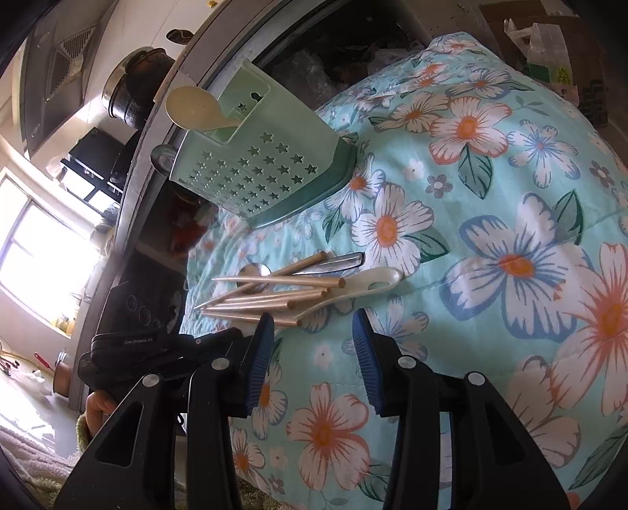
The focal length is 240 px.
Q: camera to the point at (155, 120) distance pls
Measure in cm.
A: approx. 38.9 cm
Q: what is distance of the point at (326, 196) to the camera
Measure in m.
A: approx. 0.220 m
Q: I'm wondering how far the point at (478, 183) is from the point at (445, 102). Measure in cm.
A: approx. 9.1 cm
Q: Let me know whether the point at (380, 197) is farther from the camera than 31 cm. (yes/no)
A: no
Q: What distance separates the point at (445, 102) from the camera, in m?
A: approx. 0.143 m
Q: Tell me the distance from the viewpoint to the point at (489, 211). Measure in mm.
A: approx. 99 mm
